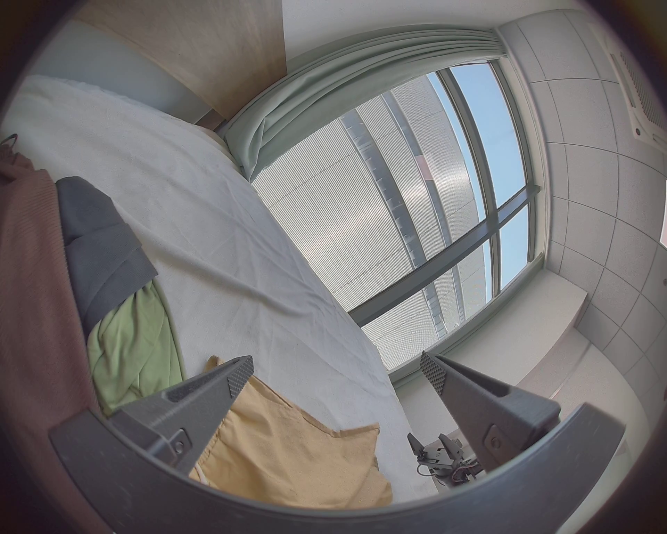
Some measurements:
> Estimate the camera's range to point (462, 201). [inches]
50.9 inches
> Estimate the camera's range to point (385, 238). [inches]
50.7 inches
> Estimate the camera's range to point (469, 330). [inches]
67.1 inches
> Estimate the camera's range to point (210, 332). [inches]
8.4 inches
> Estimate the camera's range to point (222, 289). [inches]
11.2 inches
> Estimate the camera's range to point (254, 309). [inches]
13.3 inches
